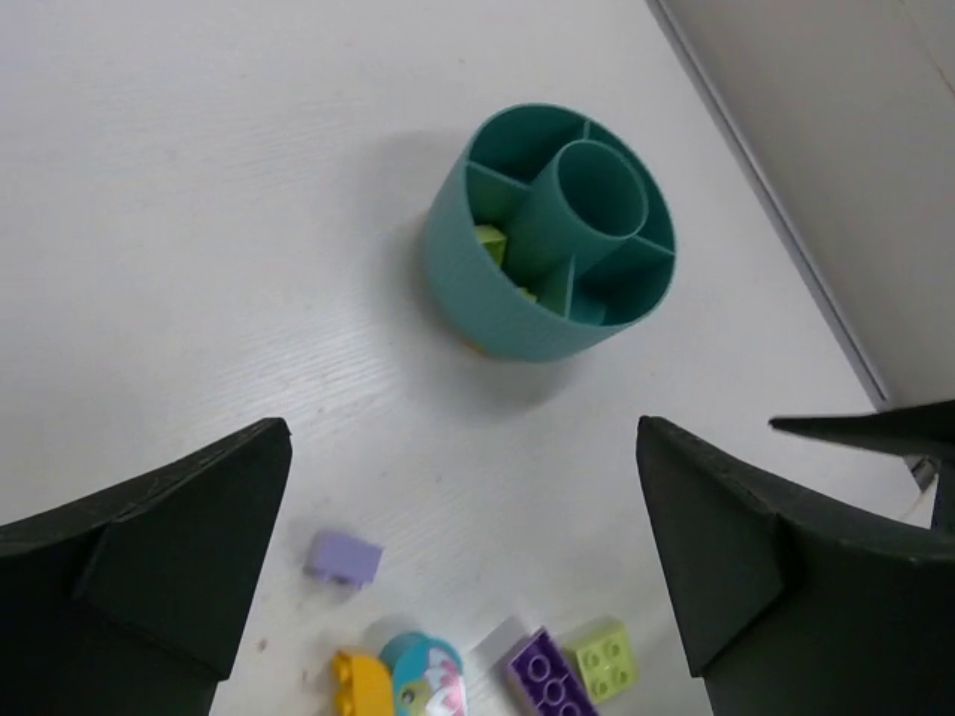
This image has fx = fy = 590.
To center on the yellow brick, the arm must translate left.
